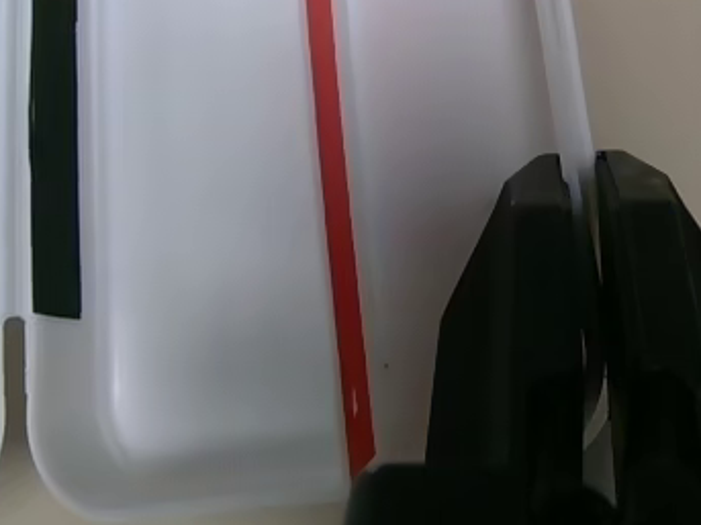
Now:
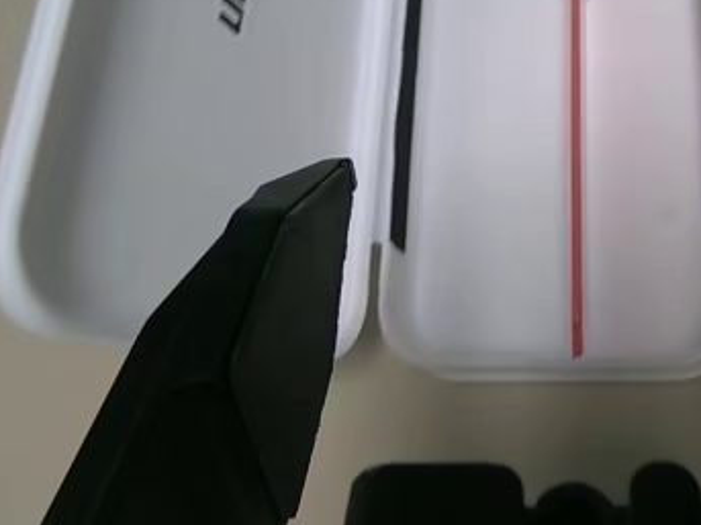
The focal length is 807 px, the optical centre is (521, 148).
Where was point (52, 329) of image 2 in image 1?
out of view
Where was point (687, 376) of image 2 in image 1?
out of view
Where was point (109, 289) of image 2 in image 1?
out of view
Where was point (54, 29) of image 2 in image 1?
out of view
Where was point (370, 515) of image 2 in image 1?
on the gripper
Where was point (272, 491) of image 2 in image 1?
on the gripper
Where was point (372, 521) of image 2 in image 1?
on the gripper
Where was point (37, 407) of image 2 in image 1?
out of view
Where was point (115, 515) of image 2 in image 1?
on the gripper
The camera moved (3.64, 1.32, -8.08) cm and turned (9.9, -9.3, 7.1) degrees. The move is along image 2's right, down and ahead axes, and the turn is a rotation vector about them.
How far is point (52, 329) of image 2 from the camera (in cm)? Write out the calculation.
Match in image 1: out of view, so can't triangulate
Depth by eye ≈ 13.3 cm
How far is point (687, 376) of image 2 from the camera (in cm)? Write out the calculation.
Match in image 1: out of view, so can't triangulate
Depth by eye ≈ 18.0 cm
